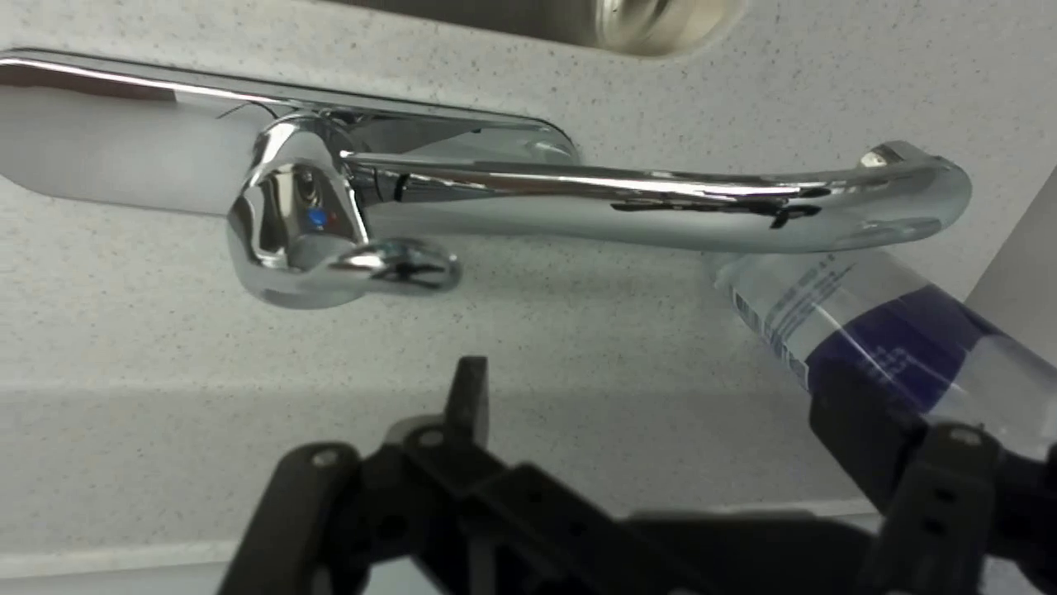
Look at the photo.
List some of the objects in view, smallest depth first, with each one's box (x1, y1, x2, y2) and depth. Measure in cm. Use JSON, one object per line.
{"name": "chrome faucet", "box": [0, 50, 970, 308], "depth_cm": 20.6}
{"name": "clear plastic bottle", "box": [706, 250, 1057, 458], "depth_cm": 27.9}

